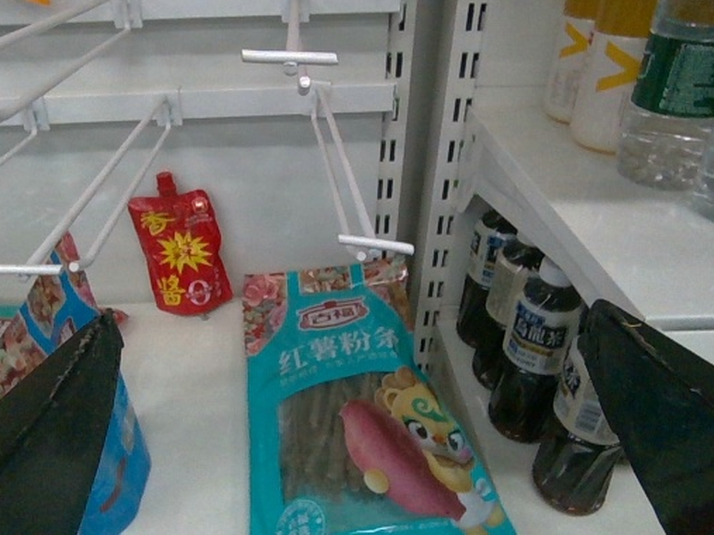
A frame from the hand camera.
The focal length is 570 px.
Order the red pouch at (178, 231) and the dark cola bottle at (541, 331) by distance to the camera: which is closest?
Answer:
dark cola bottle
Determine whether the red pouch at (178, 231) is narrower than 4 cm.
Answer:
no
Say the depth of the teal noodle bag at (359, 449). In cm, please. Digits only.
Answer:
45.7
